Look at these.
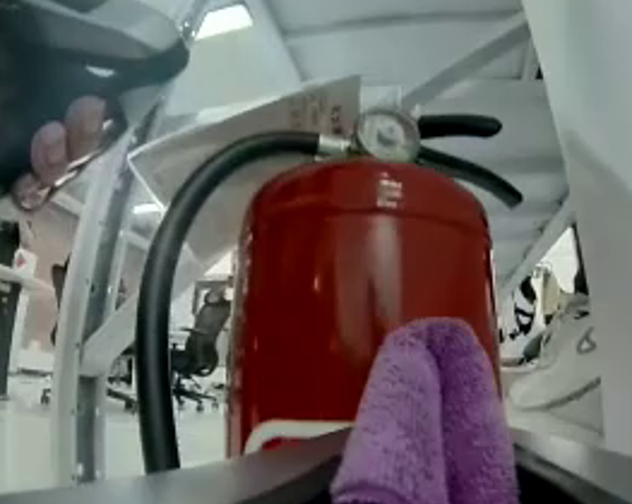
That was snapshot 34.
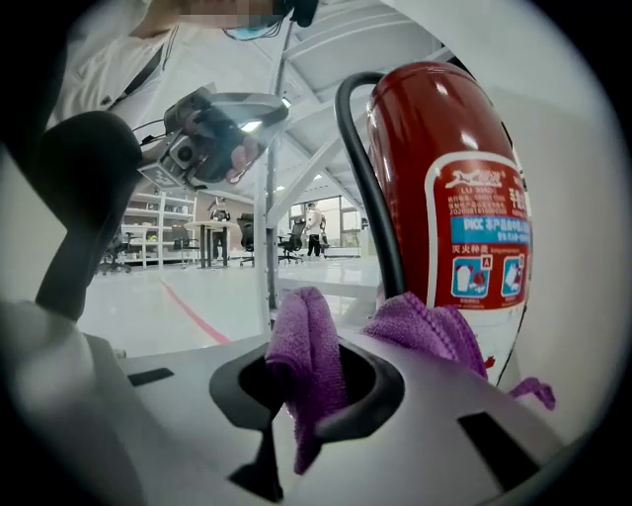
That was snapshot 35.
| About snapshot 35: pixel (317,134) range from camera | 381 millimeters |
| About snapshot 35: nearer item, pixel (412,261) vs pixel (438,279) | Pixel (438,279) |
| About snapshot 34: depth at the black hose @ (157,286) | 154 millimeters |
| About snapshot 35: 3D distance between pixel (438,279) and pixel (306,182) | 265 millimeters |
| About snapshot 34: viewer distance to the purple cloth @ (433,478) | 66 millimeters |
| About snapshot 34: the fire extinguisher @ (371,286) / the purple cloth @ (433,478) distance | 67 millimeters |
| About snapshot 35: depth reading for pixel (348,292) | 265 millimeters |
